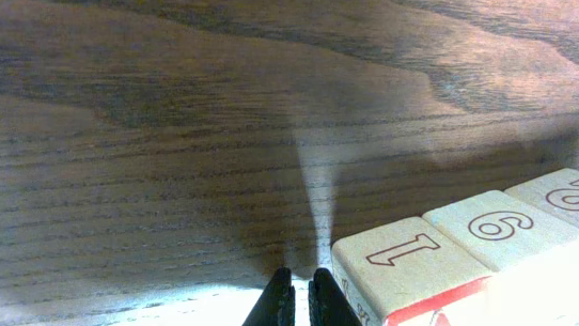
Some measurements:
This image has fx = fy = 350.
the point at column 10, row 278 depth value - 7.7 centimeters
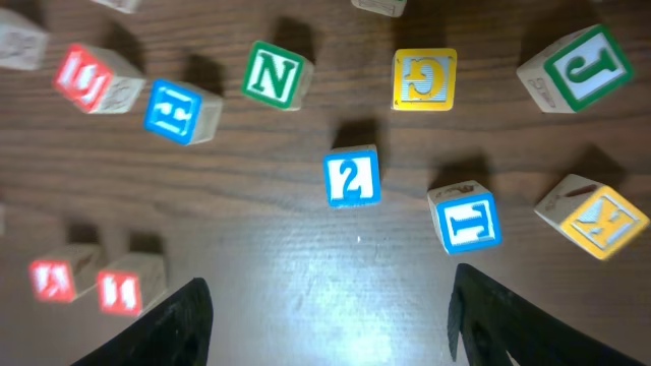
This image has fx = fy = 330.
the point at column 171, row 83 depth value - 18.6 centimeters
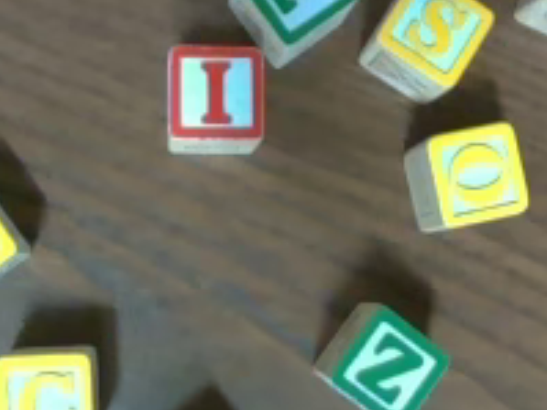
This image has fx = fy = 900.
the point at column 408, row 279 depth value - 31.6 centimeters
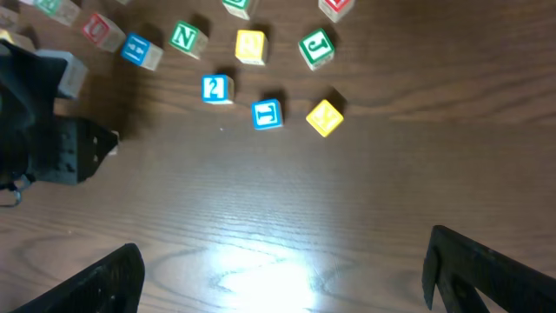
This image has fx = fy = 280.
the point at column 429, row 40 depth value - 31.9 centimeters
